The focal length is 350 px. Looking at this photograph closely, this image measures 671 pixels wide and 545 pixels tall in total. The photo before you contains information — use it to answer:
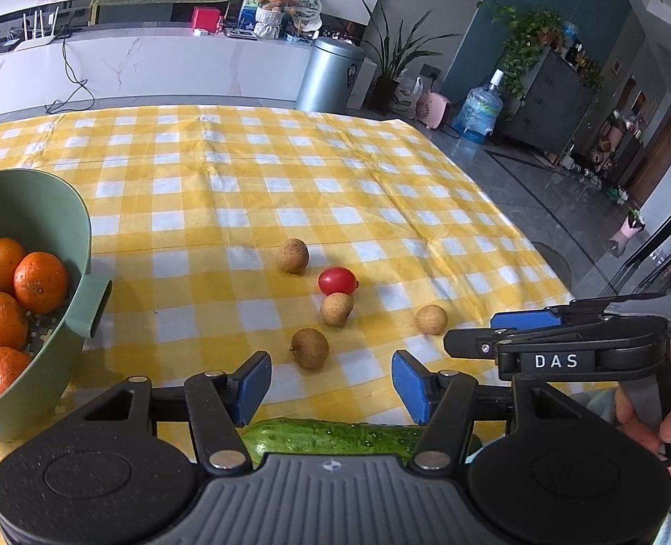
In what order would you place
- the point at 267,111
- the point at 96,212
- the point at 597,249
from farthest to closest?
the point at 597,249 → the point at 267,111 → the point at 96,212

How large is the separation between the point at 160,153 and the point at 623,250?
3.298 meters

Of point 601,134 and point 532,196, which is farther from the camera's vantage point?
point 601,134

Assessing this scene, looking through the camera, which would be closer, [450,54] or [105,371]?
[105,371]

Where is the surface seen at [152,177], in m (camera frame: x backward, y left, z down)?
(-0.327, 0.194, -0.102)

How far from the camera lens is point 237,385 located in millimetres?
106

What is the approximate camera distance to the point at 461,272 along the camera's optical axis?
1.238 feet

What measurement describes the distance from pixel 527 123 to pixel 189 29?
2.586 m

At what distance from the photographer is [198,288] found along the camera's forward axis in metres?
0.255

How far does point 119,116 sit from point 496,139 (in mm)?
2857

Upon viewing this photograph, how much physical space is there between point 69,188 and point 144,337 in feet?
0.376

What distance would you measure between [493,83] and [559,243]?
1.253 meters

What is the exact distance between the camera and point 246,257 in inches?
11.51

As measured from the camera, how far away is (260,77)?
59.49 inches

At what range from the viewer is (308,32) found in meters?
1.545

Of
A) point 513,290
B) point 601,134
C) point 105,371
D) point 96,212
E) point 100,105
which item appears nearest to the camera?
point 105,371

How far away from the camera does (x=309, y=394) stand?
227 mm

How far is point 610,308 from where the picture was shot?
0.506 ft

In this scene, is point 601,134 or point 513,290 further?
point 601,134

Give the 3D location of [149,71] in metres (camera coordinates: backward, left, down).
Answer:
(-1.232, 0.845, -0.920)

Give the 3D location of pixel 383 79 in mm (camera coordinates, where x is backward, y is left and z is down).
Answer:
(-1848, -291, -1153)

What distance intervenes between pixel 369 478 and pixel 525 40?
2928mm

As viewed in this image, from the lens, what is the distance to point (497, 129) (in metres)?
2.385
